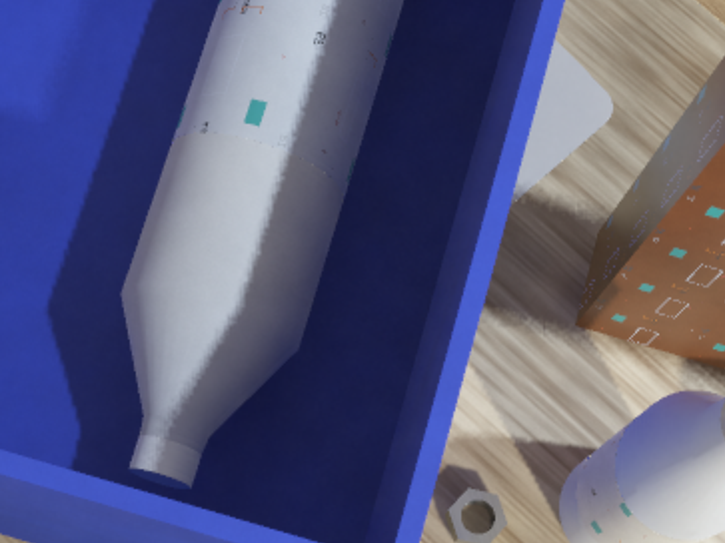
is the bottle at pixel (684,470) closer than 140 cm to the camera yep
If I'm looking through this camera, how far away is the spot at (256,340)? I need it in cm. Roughly is fine. Just the number. 71
Could you work out the distance between the spot at (52,272) and the bottle at pixel (684,470)? I need it in cm. Roughly is fine. Just the number. 34
Depth-wise, which is further back, the spot at (388,136) or the spot at (266,262)? spot at (388,136)
How far away from the viewer does the spot at (320,78) sit? I need it in cm. Roughly is fine. Just the number. 74
Let me know the depth of the spot at (0,356). I need it in cm. Roughly is fine. Just the number. 77
At what distance from the camera does the spot at (408,372) appear? I need it in cm. Roughly is fine. Just the number. 78
dist the spot at (320,78) to the spot at (266,262)? I need it in cm. Roughly is fine. Just the number. 9
